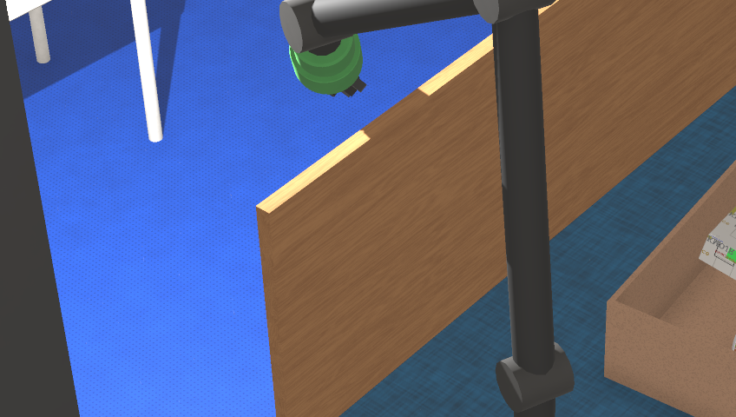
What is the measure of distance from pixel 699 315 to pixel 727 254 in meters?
0.15

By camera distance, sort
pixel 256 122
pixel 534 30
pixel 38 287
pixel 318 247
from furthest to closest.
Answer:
pixel 256 122
pixel 38 287
pixel 318 247
pixel 534 30

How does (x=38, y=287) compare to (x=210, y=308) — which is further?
(x=210, y=308)

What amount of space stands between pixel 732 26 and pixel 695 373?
722 mm

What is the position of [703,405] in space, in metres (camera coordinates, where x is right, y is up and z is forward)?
(0.388, -0.227, 2.502)

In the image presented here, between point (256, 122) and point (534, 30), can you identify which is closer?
point (534, 30)

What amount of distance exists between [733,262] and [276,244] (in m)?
0.55

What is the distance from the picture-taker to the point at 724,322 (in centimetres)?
263.8

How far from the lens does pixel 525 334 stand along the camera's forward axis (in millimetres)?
2280

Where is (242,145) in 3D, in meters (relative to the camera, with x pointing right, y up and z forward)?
(-0.247, 0.124, 4.271)

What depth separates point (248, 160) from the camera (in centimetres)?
423.4

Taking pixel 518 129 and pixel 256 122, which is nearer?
pixel 518 129

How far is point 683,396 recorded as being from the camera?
2.51m

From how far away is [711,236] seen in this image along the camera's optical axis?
252.5cm

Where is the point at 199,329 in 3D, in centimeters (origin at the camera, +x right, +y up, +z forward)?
(-30.1, -21.6, 386.4)

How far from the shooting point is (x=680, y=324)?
2639mm

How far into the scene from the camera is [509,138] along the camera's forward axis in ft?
7.04

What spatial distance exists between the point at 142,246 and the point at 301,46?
176.0 cm

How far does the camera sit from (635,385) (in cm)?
255.4

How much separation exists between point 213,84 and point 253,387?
0.90 metres

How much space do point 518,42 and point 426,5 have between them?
12.2 centimetres

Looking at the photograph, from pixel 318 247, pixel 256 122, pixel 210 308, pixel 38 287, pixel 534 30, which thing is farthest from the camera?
pixel 256 122

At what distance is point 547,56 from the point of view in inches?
105.10
